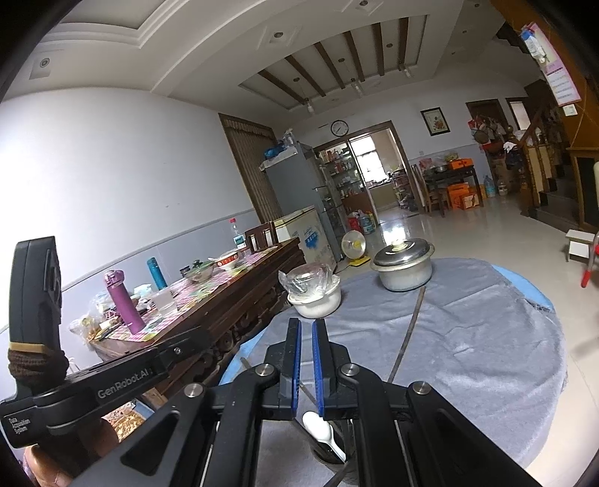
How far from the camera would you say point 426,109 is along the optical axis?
339.4 cm

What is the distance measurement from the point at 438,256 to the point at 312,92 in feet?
10.819

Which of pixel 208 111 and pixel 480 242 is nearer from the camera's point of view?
pixel 480 242

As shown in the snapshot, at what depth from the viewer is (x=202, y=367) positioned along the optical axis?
55.1 centimetres

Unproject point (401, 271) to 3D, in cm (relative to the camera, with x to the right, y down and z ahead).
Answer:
(28.5, 2.0, 63.3)

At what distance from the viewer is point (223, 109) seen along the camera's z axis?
2572 mm

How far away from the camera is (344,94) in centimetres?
348.3

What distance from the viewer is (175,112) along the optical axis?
5.849 ft

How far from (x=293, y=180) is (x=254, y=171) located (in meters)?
0.583

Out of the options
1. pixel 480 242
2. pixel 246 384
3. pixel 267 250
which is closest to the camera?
pixel 246 384

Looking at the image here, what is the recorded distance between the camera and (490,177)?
335.7 cm

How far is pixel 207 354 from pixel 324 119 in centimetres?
495.9

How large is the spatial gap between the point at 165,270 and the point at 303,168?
7.470 ft

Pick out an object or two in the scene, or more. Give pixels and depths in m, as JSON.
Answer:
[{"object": "white spoon", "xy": [318, 425], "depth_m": 0.227}]

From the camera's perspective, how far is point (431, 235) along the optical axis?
110.60 inches

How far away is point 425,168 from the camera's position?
3.791 m

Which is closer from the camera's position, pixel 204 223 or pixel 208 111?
pixel 204 223

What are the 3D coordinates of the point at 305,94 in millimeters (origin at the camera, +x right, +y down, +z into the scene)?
(26, -2910, 3171)
